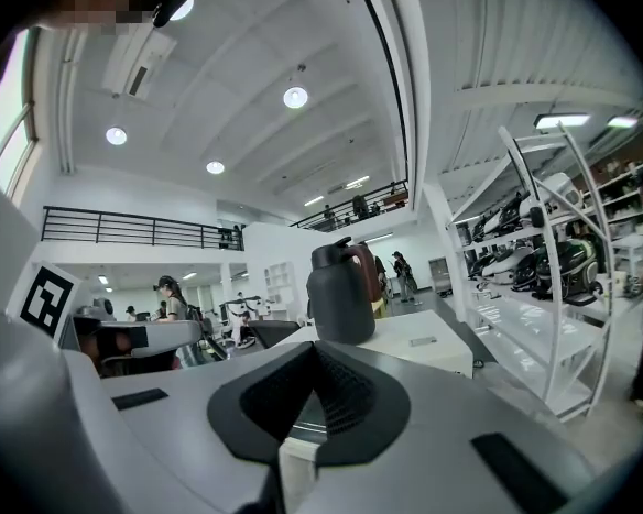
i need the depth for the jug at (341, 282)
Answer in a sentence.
In camera coordinates, the jug at (341, 282) has a depth of 0.32 m.
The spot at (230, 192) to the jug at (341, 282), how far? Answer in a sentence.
Measured in 3D, the distance from the spot at (230, 192) to the jug at (341, 282) is 6.21 m.
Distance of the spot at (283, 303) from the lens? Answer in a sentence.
The estimated depth of the spot at (283, 303) from the camera is 4.47 m.
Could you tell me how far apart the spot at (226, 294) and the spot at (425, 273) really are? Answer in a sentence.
The 3D distance between the spot at (226, 294) and the spot at (425, 273) comes to 6.14 m.
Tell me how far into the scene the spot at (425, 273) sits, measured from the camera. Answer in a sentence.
Looking through the camera, the spot at (425, 273) is about 4.55 m away.
